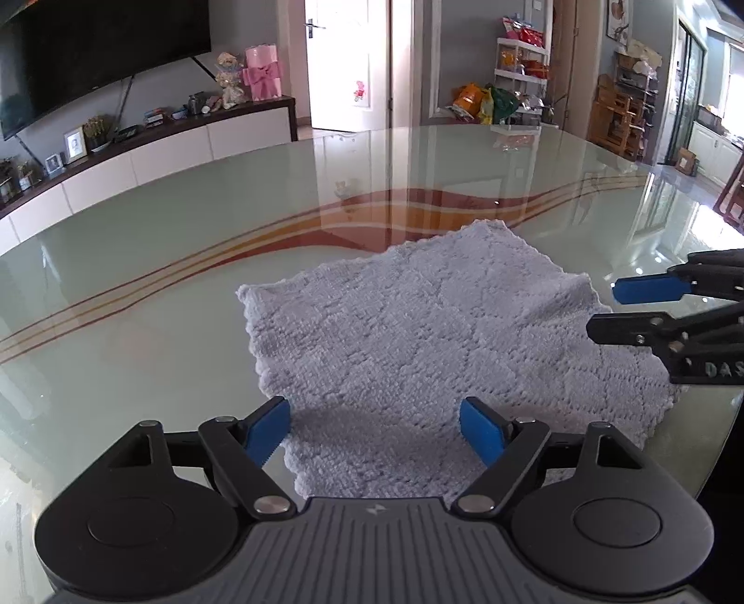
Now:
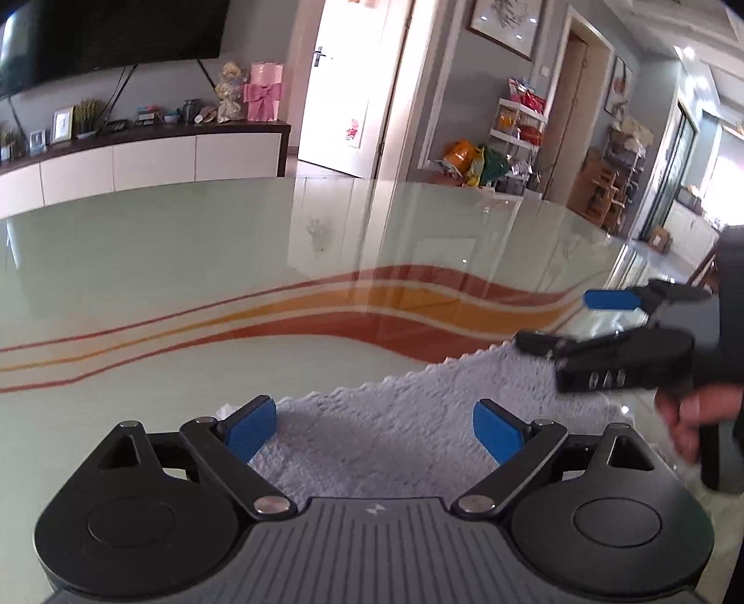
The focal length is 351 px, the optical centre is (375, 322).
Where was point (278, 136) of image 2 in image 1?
[285, 110]
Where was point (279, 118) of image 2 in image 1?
[283, 93]
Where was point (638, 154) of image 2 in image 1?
[649, 77]
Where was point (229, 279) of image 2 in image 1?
[233, 224]
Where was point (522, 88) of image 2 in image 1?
[517, 25]
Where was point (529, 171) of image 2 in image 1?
[540, 104]
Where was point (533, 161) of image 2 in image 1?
[543, 94]
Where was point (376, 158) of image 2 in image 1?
[388, 114]
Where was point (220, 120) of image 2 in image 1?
[226, 106]
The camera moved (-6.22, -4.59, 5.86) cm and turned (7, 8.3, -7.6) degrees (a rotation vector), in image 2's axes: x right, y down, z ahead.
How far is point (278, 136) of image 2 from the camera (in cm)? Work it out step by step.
In image 1: (285, 110)
Lens distortion: too large to triangulate
Depth ≈ 128.4 cm
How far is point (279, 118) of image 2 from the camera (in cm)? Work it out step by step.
In image 1: (283, 93)
Lens distortion: too large to triangulate
Depth ≈ 143.2 cm
